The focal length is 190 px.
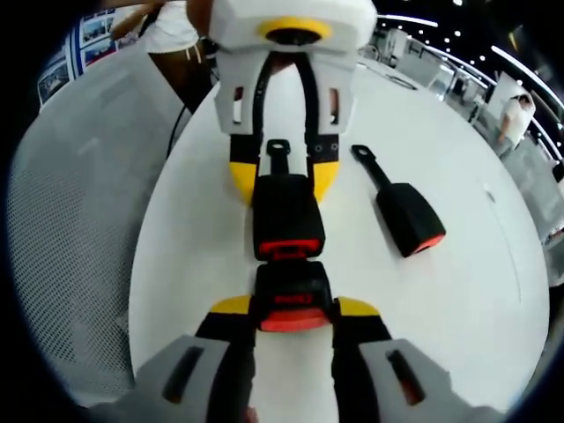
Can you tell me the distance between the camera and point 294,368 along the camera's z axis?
0.100 m

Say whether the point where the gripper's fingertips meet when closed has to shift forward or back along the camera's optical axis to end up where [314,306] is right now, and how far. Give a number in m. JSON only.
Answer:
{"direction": "back", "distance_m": 0.024}

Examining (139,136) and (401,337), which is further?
(139,136)

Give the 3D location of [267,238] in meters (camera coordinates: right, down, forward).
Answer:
(-0.014, 0.015, 0.121)

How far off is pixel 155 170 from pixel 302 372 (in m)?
0.291

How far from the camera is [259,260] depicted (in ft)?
0.433

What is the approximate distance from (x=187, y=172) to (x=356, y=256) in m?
0.202

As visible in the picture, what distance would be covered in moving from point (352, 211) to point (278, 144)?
121 millimetres

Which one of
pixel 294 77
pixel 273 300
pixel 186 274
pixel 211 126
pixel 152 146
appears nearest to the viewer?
pixel 273 300

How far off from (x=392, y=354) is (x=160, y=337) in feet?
0.522

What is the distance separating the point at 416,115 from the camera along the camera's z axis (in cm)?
35.7

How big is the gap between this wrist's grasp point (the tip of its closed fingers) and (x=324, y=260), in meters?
0.042

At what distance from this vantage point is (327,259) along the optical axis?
5.80 inches

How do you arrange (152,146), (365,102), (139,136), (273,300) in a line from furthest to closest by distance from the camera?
(365,102), (152,146), (139,136), (273,300)

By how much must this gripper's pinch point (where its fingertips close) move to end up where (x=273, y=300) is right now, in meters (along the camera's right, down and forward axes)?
(-0.013, -0.011, -0.022)

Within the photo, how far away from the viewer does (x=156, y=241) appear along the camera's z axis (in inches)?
5.67

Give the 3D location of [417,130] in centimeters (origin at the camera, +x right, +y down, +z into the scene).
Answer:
(27.9, -18.2, 30.1)

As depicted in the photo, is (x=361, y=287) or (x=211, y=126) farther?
(x=211, y=126)

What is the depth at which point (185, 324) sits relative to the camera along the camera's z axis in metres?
0.110

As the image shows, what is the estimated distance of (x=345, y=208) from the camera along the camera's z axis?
0.176m

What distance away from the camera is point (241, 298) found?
98mm

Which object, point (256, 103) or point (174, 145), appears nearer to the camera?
point (256, 103)

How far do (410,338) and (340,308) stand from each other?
0.097 meters

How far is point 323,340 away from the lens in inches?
4.42

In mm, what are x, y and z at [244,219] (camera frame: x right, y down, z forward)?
(-39, 4, 163)

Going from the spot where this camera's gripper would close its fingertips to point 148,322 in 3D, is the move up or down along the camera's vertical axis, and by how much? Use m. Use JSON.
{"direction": "down", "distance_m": 0.029}
